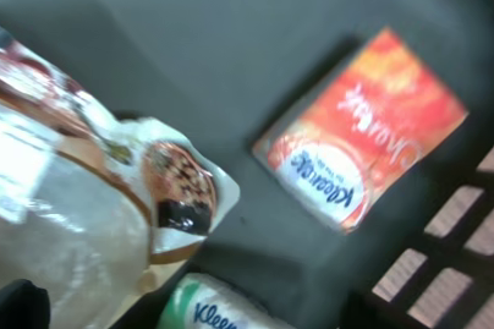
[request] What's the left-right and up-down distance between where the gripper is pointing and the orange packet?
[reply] Go 6.2 centimetres to the right and 0.3 centimetres up.
